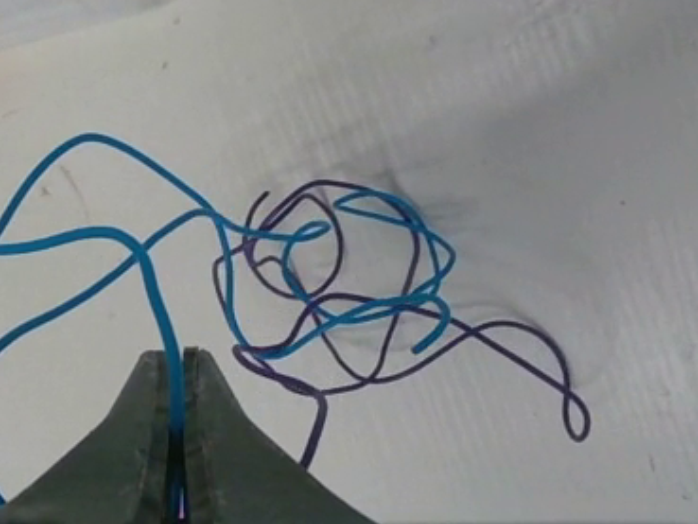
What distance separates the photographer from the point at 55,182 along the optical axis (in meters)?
0.333

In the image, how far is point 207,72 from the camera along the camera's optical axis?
289mm

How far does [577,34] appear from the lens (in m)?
0.244

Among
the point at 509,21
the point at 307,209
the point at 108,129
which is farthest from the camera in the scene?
the point at 108,129

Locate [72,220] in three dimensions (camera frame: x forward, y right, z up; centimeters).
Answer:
(33.6, -11.9, 1.9)

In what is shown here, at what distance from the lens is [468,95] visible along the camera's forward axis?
0.853 ft

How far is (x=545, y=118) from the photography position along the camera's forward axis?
0.254m

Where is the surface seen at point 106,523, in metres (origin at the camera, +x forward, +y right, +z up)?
(0.070, -0.021, -0.023)

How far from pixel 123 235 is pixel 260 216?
0.066 metres

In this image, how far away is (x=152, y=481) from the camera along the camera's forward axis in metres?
0.084

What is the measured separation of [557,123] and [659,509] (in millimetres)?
128

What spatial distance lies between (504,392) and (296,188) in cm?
9.9

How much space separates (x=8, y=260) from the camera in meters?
0.359

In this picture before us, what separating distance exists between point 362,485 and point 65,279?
6.08 inches

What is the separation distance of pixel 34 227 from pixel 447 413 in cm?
19.2

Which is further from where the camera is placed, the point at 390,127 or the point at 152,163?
the point at 152,163

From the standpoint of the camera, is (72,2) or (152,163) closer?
(72,2)

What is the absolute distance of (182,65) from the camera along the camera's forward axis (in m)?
0.292

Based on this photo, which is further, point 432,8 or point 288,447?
point 288,447

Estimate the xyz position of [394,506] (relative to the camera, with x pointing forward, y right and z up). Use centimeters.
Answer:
(32.1, 1.5, -9.2)

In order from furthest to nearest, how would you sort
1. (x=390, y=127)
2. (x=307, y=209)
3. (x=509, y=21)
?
1. (x=307, y=209)
2. (x=390, y=127)
3. (x=509, y=21)

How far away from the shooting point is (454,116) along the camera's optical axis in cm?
26.3

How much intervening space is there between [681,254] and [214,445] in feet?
0.637
